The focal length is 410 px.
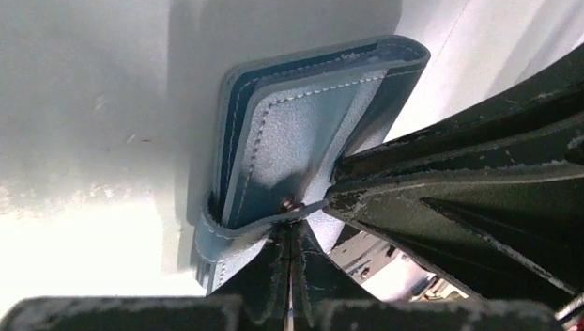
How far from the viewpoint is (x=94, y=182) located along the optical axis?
0.316ft

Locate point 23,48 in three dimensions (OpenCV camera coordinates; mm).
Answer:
(-45, -20, 68)

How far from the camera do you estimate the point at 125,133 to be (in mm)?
93

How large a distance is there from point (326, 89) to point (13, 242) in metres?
0.08

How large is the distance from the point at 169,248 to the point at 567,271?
4.84 inches

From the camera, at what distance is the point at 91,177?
9.5 cm

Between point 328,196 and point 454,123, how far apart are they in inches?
1.87

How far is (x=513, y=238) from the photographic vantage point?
0.396 ft

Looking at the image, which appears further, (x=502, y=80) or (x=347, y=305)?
(x=502, y=80)

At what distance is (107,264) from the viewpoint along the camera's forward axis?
0.12 metres

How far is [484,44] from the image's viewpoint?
0.674ft

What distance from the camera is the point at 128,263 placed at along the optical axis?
0.13 m

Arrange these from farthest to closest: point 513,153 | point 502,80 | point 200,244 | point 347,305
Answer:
point 502,80
point 200,244
point 513,153
point 347,305

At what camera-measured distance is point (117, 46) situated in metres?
0.08

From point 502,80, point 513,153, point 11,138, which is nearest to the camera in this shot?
point 11,138

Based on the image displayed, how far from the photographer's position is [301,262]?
9.7cm

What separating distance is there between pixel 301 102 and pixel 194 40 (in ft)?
0.10

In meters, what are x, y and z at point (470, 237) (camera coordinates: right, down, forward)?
(0.058, 0.023, 0.129)

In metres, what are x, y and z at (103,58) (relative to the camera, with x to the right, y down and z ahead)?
(-0.036, -0.021, 0.078)

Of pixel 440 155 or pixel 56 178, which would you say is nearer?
pixel 56 178

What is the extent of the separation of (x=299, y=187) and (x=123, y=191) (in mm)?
57

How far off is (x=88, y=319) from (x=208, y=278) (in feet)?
0.42

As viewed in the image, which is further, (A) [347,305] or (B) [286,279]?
(B) [286,279]
